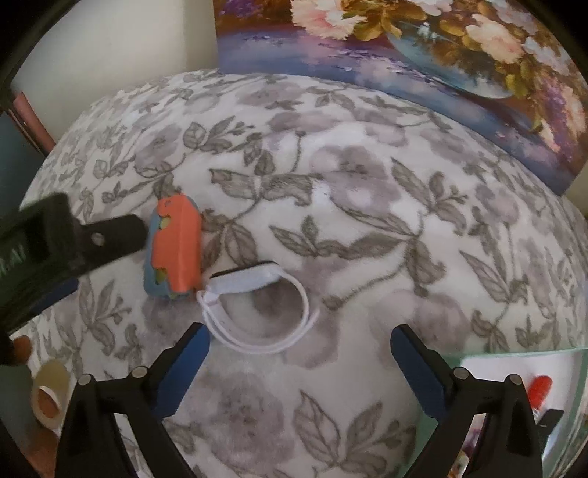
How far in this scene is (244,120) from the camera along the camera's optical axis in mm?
189

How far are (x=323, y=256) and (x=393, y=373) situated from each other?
0.086m

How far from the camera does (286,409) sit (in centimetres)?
11.1

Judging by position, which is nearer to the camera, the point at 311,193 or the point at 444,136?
the point at 311,193

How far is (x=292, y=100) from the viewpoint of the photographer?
199 mm

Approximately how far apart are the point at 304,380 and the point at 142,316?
11.9 cm

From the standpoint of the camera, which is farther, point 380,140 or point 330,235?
point 380,140

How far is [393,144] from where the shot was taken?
17.4 cm

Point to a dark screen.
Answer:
(244, 269)

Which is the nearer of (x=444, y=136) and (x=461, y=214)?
(x=461, y=214)

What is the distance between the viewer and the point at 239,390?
11.5 centimetres

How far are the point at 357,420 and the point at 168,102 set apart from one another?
0.398 metres

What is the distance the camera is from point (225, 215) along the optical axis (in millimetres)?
151

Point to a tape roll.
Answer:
(49, 393)

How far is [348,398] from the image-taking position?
0.367ft

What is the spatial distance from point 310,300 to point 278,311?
0.020m

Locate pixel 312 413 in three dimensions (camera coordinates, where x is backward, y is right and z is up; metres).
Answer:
(-0.109, 0.008, -0.090)

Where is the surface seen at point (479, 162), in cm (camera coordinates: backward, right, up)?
(-17.2, 20.1, 10.7)

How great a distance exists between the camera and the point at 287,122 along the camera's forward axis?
18.5cm
